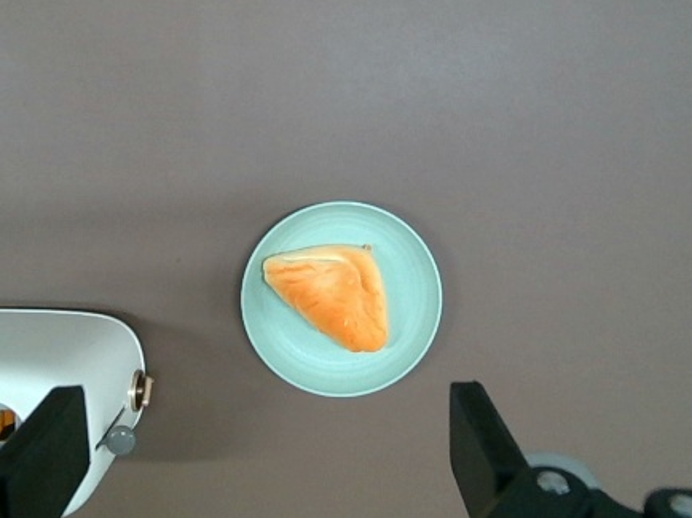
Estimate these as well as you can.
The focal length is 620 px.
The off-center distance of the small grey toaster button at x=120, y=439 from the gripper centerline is 0.153 m left.
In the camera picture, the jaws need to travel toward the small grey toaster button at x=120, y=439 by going down.
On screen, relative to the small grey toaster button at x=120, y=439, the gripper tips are higher.
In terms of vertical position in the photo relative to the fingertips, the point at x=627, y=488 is further down.
